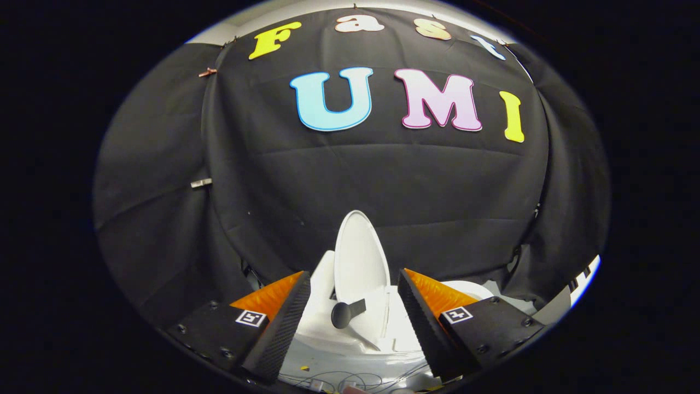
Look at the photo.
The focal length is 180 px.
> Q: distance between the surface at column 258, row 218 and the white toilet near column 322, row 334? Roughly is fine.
71 centimetres.
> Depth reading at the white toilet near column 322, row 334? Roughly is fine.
28 centimetres.
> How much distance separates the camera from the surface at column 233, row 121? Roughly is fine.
61 centimetres.
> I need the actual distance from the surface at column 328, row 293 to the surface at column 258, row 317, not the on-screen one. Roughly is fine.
40 centimetres.
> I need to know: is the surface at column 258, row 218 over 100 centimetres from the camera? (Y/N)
N.
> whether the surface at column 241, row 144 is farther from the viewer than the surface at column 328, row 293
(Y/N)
Y.
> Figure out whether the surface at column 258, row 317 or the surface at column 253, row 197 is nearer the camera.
The surface at column 258, row 317.
